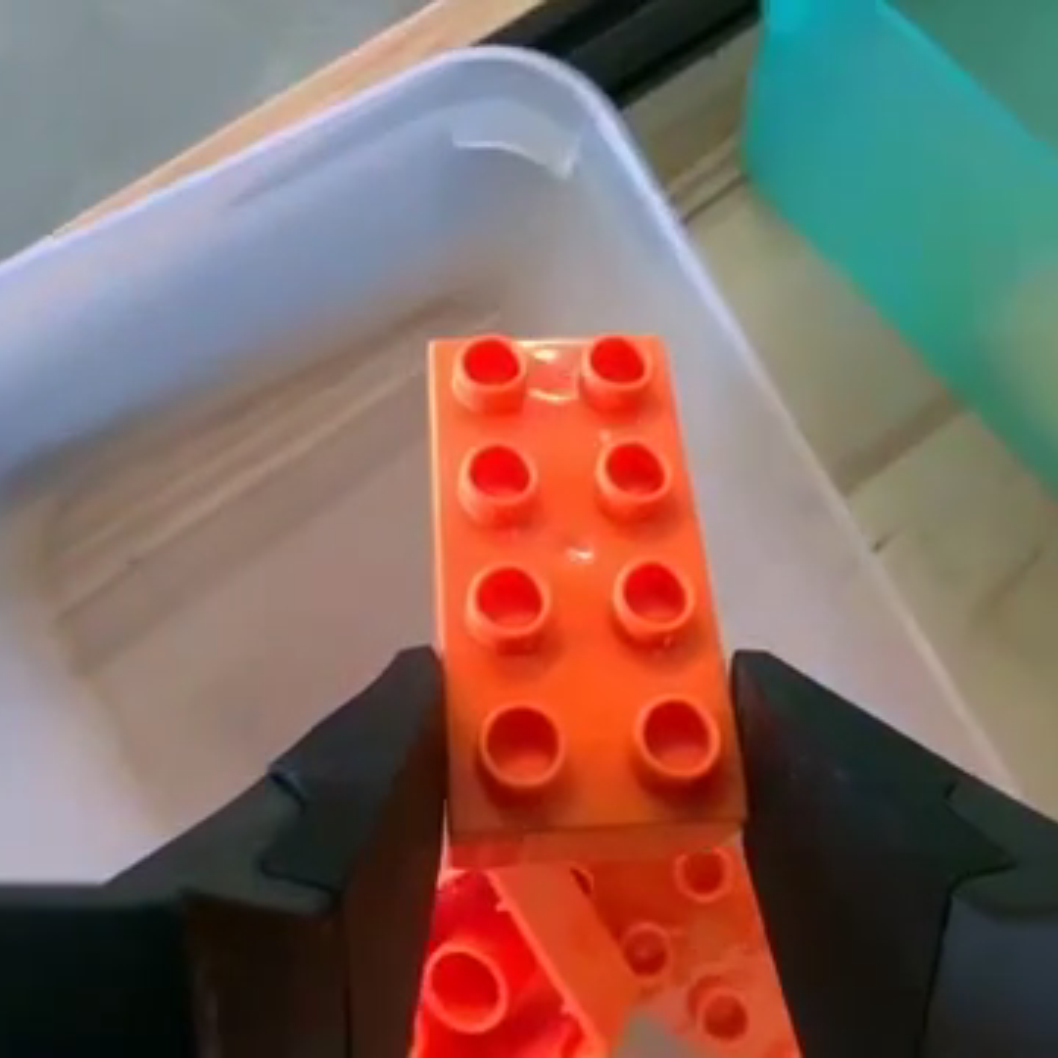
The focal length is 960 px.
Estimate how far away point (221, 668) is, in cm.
18.3
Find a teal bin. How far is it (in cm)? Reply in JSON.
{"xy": [980, 133], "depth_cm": 14.0}
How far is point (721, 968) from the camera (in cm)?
14.2
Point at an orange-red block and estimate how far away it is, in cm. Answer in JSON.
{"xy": [595, 762], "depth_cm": 9.7}
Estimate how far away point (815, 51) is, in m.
0.158
